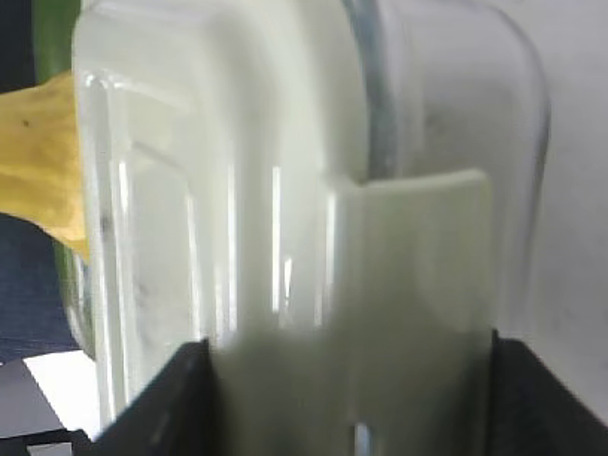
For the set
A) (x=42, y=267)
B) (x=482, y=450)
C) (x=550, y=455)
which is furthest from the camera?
(x=42, y=267)

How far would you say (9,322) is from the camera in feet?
1.030

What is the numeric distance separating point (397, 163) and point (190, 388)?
0.041 meters

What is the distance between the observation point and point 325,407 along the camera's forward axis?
91 millimetres

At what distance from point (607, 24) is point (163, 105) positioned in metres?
0.071

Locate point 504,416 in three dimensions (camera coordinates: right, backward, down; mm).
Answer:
(27, -97, 25)

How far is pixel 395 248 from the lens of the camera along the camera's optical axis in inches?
3.41

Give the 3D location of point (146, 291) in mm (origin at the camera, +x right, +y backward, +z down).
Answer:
(-27, -131, 11)

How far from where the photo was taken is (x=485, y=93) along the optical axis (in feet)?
0.429

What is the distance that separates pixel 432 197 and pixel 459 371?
25 millimetres

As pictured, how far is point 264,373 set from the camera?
0.321 ft

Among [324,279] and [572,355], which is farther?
[572,355]

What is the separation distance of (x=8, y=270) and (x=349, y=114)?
254 millimetres

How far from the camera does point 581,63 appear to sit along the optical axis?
120 millimetres

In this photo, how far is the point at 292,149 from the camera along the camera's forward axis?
8.9cm

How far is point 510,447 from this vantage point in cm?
9.4

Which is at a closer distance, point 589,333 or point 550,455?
point 550,455

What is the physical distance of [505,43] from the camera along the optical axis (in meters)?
0.130

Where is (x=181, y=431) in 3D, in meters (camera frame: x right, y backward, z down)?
(-0.015, -0.090, 0.025)

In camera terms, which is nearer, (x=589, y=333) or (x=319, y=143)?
(x=319, y=143)

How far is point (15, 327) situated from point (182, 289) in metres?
0.224

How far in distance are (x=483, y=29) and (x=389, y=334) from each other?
7.0 cm

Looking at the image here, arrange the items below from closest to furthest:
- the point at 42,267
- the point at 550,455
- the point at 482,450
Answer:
the point at 550,455 < the point at 482,450 < the point at 42,267
